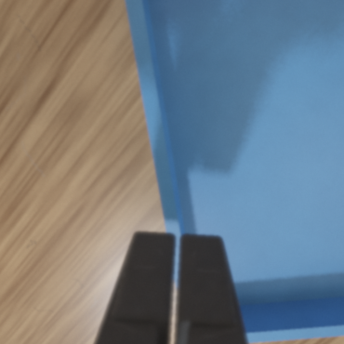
Query: How far into the scene is the surface at x=98, y=2, counting from the camera?
a. 9.8 cm b. 5.3 cm c. 18.0 cm
Result: a.
Query: Determine whether the tray at x=316, y=121 is positioned at a distance of less than 6.7 cm from the camera.
a. Yes b. No
Result: b.
Query: How far is the tray at x=316, y=121 from the surface at x=262, y=284?
a. 5.7 cm b. 1.3 cm c. 2.1 cm d. 3.5 cm
Result: a.
Query: The surface at x=260, y=285 — depth?
a. 6.6 cm b. 23.1 cm c. 12.4 cm d. 43.0 cm
Result: c.
Query: quick q: the surface at x=262, y=284 under 8 cm from the cam?
a. No b. Yes
Result: a.
